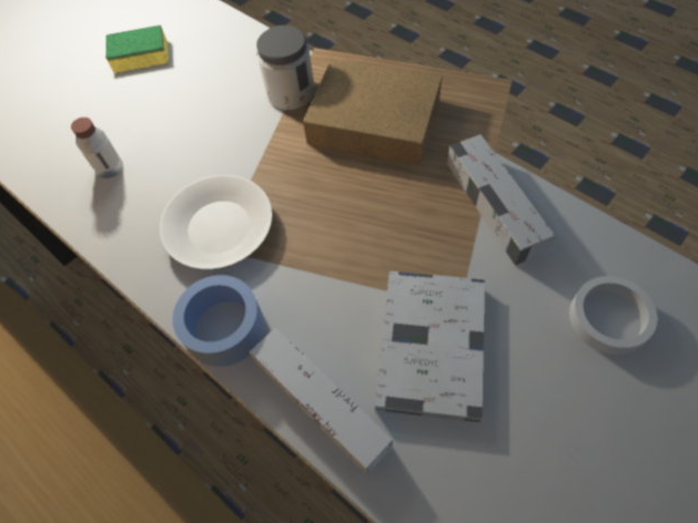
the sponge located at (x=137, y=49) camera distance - 37.7 inches
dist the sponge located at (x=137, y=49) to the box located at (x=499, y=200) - 25.9 inches
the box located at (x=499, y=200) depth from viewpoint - 29.6 inches
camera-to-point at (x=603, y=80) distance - 80.9 inches
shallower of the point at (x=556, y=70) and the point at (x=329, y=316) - the point at (x=329, y=316)
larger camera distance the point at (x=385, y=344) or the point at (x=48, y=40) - the point at (x=48, y=40)
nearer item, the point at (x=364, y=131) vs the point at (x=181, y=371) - the point at (x=364, y=131)
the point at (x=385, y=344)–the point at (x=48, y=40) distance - 33.7 inches
